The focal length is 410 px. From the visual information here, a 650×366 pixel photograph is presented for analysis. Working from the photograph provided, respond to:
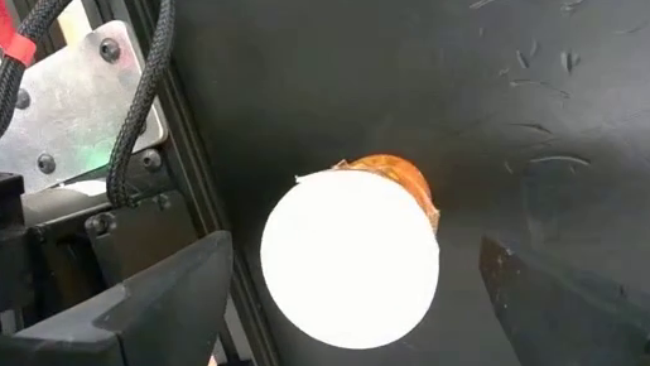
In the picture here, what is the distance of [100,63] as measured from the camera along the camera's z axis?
15.0cm

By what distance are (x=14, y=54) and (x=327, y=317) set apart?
4.95 inches

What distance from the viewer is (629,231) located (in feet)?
0.455

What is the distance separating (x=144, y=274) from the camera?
3.09 inches

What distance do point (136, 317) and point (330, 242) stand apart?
0.046 m

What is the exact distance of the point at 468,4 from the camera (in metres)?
0.137

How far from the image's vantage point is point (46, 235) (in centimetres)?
11.8

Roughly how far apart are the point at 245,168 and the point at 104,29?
0.238 feet

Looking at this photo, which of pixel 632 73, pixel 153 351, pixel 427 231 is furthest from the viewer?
pixel 632 73

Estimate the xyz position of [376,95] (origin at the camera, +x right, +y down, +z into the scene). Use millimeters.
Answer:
(19, -32, 151)

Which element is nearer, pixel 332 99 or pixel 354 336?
pixel 354 336

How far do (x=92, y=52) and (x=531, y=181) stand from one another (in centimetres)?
16.6

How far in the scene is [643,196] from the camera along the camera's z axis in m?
0.135

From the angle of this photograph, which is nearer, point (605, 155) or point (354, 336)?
point (354, 336)

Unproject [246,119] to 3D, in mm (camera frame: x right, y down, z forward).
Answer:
(-32, -26, 166)

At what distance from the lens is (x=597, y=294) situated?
0.232 feet

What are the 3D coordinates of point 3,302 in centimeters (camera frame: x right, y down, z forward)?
(-8.7, 3.2, 10.8)

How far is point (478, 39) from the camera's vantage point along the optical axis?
5.46 inches

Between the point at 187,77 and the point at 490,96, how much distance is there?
0.118 m

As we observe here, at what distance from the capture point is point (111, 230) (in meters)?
0.130

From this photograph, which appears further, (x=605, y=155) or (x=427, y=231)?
(x=605, y=155)

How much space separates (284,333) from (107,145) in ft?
0.352

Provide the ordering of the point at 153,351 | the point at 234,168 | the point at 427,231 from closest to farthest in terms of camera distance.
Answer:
the point at 153,351, the point at 427,231, the point at 234,168
